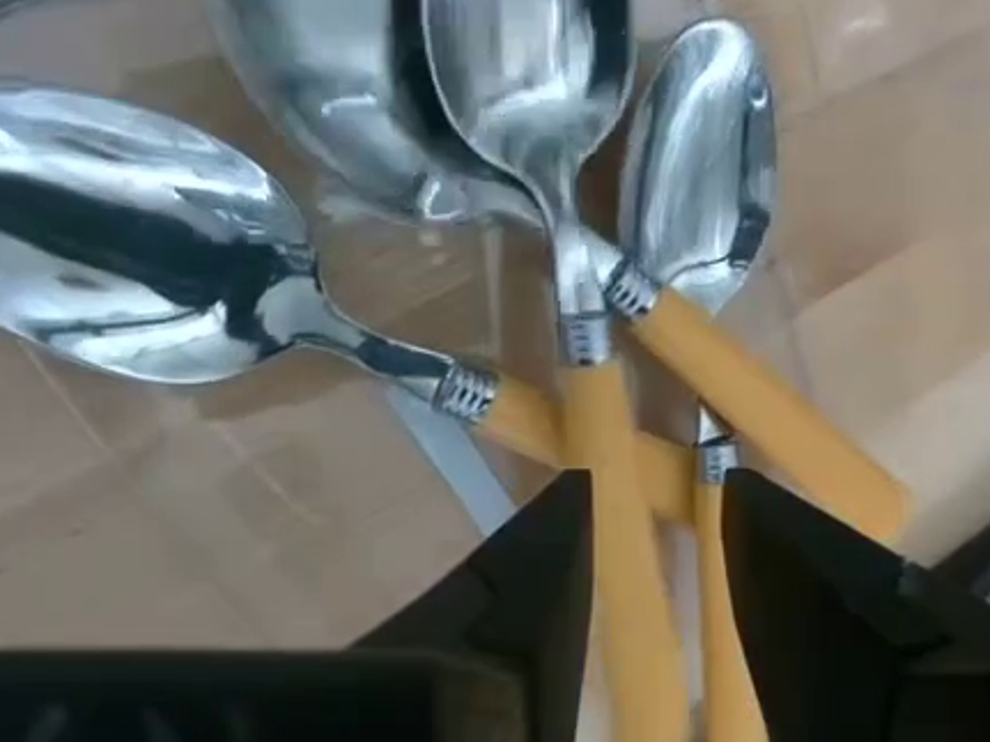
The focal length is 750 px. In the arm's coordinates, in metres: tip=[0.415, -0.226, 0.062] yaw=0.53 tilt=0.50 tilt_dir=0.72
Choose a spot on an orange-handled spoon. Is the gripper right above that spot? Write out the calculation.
Orange-handled spoon: at (614, 469)
Where the gripper would land: (518, 402)
Offset right in the picture ≈ 0.015 m
Offset up in the picture ≈ -0.012 m
Picture right, in the arm's axes = (cos(yaw), sin(yaw)) = (cos(0.53), sin(0.53)) = (0.863, 0.506)
Picture up, in the arm's axes = (-sin(yaw), cos(yaw)) = (-0.506, 0.863)
Move = offset right × picture right + offset up × picture up = 0.015 × (0.863, 0.506) + (-0.012) × (-0.506, 0.863) = (0.019, -0.003) m
New position = tip + move = (0.415, -0.226) + (0.019, -0.003) = (0.434, -0.229) m
Distance to move = √(0.019² + (-0.003)²) = 0.019 m
Lined up (within 0.02 m)? 0.019 < 0.02, so yes
